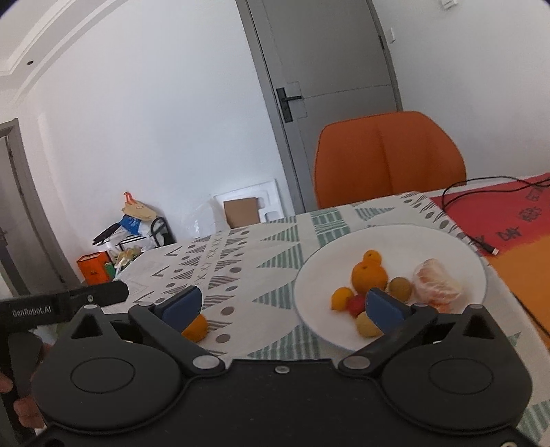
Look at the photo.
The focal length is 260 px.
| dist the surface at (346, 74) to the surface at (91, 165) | 212 cm |
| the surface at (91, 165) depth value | 171 cm |
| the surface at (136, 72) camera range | 142 cm |
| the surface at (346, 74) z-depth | 139 cm |
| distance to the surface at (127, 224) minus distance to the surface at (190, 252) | 118 cm |
